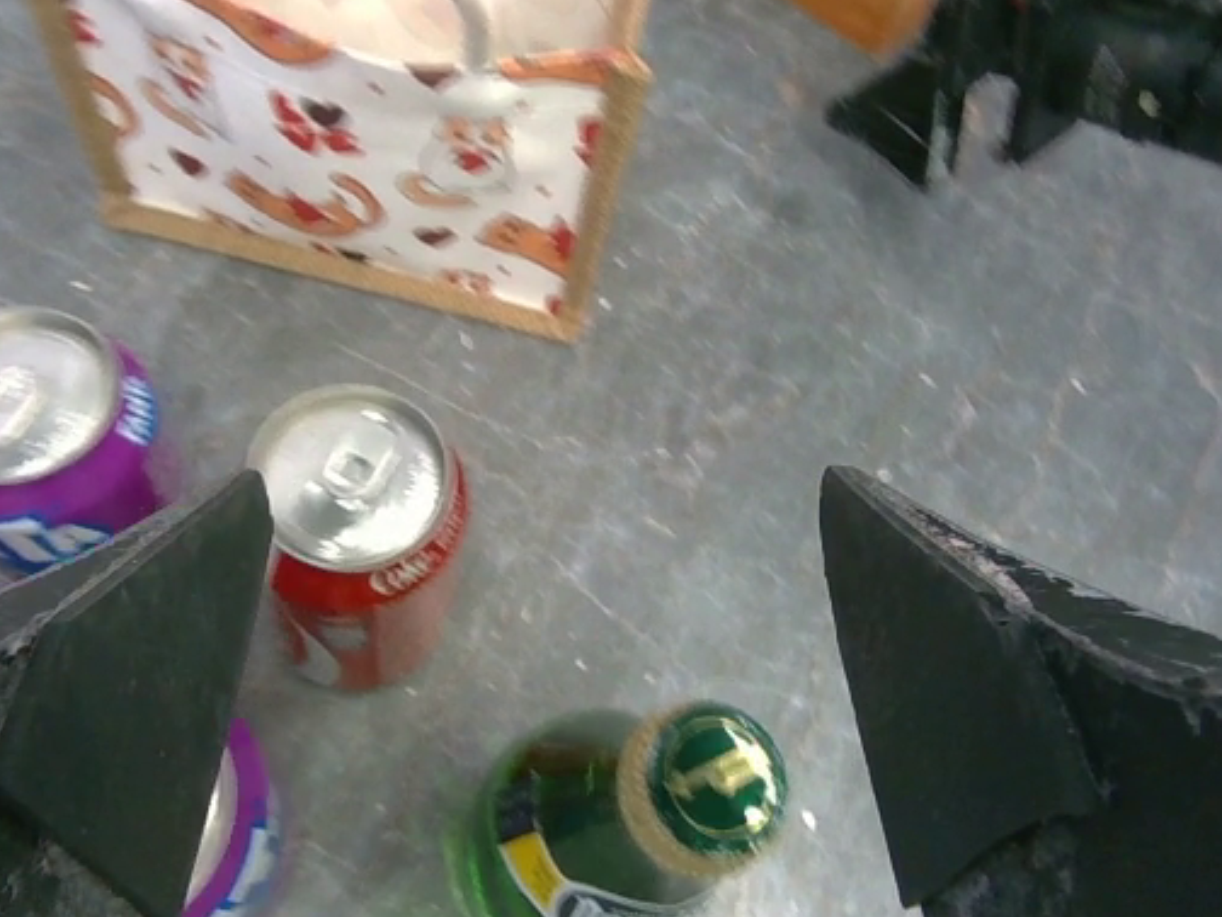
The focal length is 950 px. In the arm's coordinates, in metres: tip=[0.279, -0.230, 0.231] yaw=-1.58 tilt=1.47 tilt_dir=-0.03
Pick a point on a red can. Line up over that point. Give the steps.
Red can: at (355, 515)
Where the gripper would land: (473, 765)
Error right in the image ≈ -0.038 m
Error up in the image ≈ 0.040 m
Image right, in the arm's axes = (cos(yaw), sin(yaw)) = (cos(-1.58), sin(-1.58)) = (-0.009, -1.000)
Image up, in the arm's axes = (-sin(yaw), cos(yaw)) = (1.000, -0.009)
Move = error right · image right + error up · image up = -0.038 · (-0.009, -1.000) + 0.040 · (1.000, -0.009) = (0.040, 0.038) m
Goal = tip + move = (0.279, -0.230) + (0.040, 0.038) = (0.319, -0.192) m
Length of the move = √(0.040² + 0.038²) = 0.055 m
Lined up before the move (within 0.02 m)? 0.055 ≥ 0.02, so no
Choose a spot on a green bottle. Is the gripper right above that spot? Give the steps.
Green bottle: at (634, 835)
Where the gripper would land: (473, 765)
Error right in the image ≈ 0.021 m
Error up in the image ≈ -0.044 m
Image right, in the arm's axes = (cos(yaw), sin(yaw)) = (cos(-1.58), sin(-1.58)) = (-0.009, -1.000)
Image up, in the arm's axes = (-sin(yaw), cos(yaw)) = (1.000, -0.009)
Move = error right · image right + error up · image up = 0.021 · (-0.009, -1.000) + (-0.044) · (1.000, -0.009) = (-0.044, -0.021) m
Goal = tip + move = (0.279, -0.230) + (-0.044, -0.021) = (0.235, -0.251) m
Length of the move = √((-0.044)² + (-0.021)²) = 0.049 m
Lined up (within 0.02 m)? 0.049 ≥ 0.02, so no
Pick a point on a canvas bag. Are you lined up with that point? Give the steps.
Canvas bag: at (338, 98)
Where the gripper would land: (473, 765)
Error right in the image ≈ -0.058 m
Error up in the image ≈ 0.180 m
Image right, in the arm's axes = (cos(yaw), sin(yaw)) = (cos(-1.58), sin(-1.58)) = (-0.009, -1.000)
Image up, in the arm's axes = (-sin(yaw), cos(yaw)) = (1.000, -0.009)
Move = error right · image right + error up · image up = -0.058 · (-0.009, -1.000) + 0.180 · (1.000, -0.009) = (0.181, 0.056) m
Goal = tip + move = (0.279, -0.230) + (0.181, 0.056) = (0.460, -0.174) m
Length of the move = √(0.181² + 0.056²) = 0.189 m
Lined up (within 0.02 m)? 0.189 ≥ 0.02, so no
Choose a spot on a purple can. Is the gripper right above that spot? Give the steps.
Purple can: at (20, 428)
Where the gripper would land: (473, 765)
Error right in the image ≈ -0.128 m
Error up in the image ≈ 0.059 m
Image right, in the arm's axes = (cos(yaw), sin(yaw)) = (cos(-1.58), sin(-1.58)) = (-0.009, -1.000)
Image up, in the arm's axes = (-sin(yaw), cos(yaw)) = (1.000, -0.009)
Move = error right · image right + error up · image up = -0.128 · (-0.009, -1.000) + 0.059 · (1.000, -0.009) = (0.060, 0.127) m
Goal = tip + move = (0.279, -0.230) + (0.060, 0.127) = (0.339, -0.103) m
Length of the move = √(0.060² + 0.127²) = 0.140 m
Lined up (within 0.02 m)? 0.140 ≥ 0.02, so no
